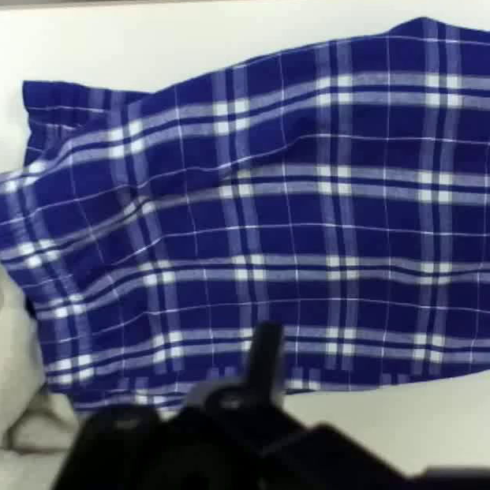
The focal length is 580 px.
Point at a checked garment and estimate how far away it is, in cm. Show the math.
Pixel: (372, 203)
Edges: (331, 40), (374, 387)
Apparent size = √((374 - 331)² + (387 - 40)²) = 350 px
Real size ≈ 26.4 cm
Depth = focal length · real size / apparent size = 580 · 26.4 / 350 = 43.7 cm
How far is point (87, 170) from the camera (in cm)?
38.4
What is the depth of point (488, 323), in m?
0.45
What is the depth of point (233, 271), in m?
0.45
